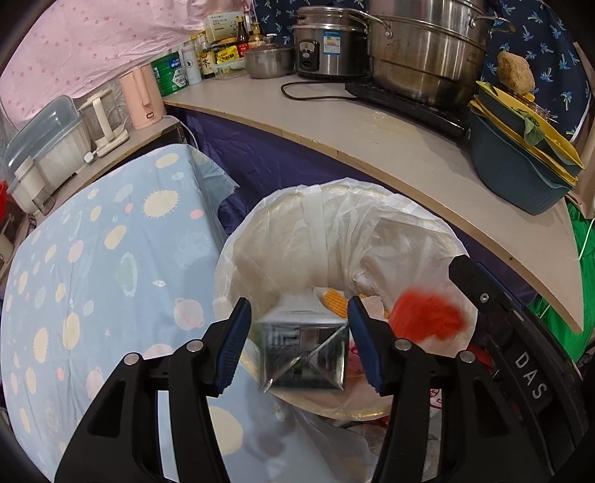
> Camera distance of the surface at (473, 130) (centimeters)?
approx. 26.4 cm
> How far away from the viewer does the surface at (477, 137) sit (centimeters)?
approx. 25.1 cm
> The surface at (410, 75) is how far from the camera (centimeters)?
approx. 31.7 cm
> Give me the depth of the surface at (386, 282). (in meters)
approx. 0.324 m
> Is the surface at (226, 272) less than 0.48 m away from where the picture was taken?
yes
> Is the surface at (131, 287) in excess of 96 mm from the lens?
yes
